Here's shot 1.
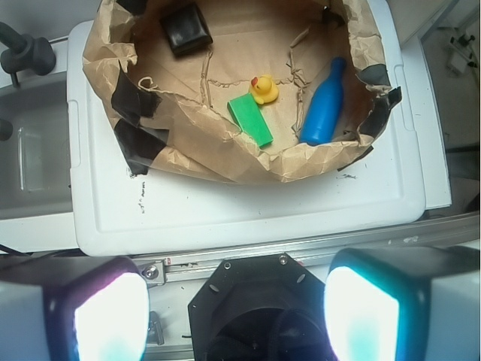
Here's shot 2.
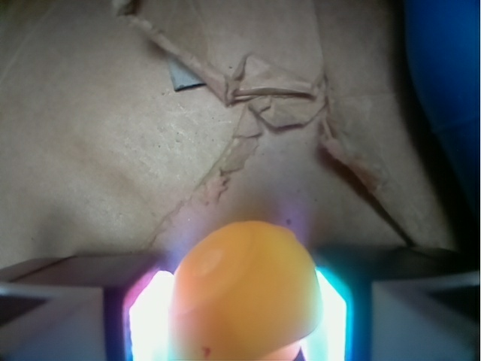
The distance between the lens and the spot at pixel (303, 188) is 6.1cm.
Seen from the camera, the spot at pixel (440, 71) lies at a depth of 4.4cm.
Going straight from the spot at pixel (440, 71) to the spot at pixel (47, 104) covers 9.0cm.
